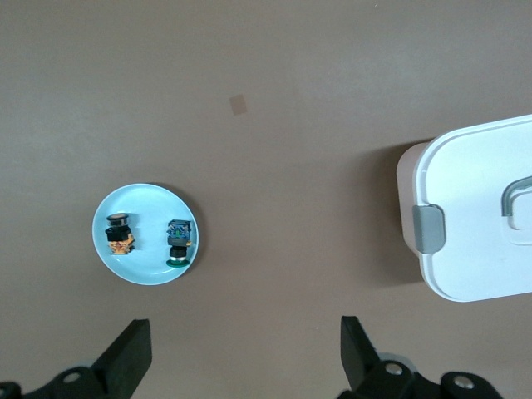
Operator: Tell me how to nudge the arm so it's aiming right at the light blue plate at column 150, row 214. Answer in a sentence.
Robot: In the plane normal to the approach direction, the tool must move to align with the light blue plate at column 150, row 214 by 197 millimetres to the left and 6 millimetres up.
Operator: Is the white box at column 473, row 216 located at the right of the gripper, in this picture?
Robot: yep
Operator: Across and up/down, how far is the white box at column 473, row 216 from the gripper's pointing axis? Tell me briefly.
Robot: It's 273 millimetres to the right and 23 millimetres up.
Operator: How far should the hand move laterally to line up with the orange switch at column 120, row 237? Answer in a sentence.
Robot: I need to move sideways to line up with the orange switch at column 120, row 237, and the move is 241 millimetres to the left.
